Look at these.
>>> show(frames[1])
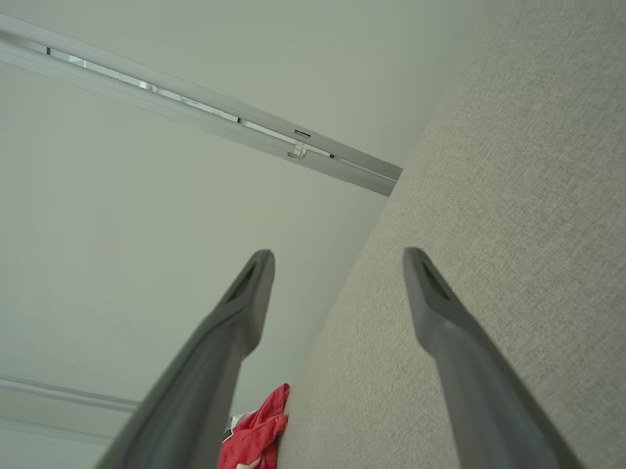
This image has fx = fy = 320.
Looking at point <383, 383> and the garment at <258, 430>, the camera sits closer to point <383, 383>.
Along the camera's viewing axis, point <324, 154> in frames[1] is 28 inches out.
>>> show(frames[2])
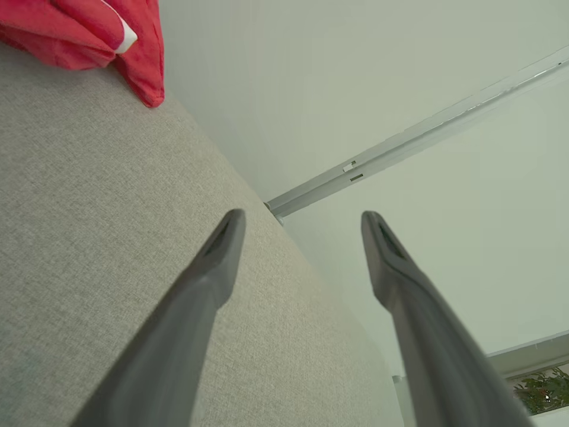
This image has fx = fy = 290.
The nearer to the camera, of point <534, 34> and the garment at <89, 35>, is the garment at <89, 35>.
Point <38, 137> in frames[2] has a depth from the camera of 7 inches.
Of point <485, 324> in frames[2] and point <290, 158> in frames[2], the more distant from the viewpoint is point <485, 324> in frames[2].
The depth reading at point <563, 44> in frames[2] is 22 inches.
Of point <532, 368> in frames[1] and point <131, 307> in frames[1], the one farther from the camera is point <131, 307> in frames[1].
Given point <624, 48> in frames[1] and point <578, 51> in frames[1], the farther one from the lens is point <578, 51> in frames[1].
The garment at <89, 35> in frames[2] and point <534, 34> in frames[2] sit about 30 inches from each other.
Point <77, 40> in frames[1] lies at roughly 24 inches from the camera.
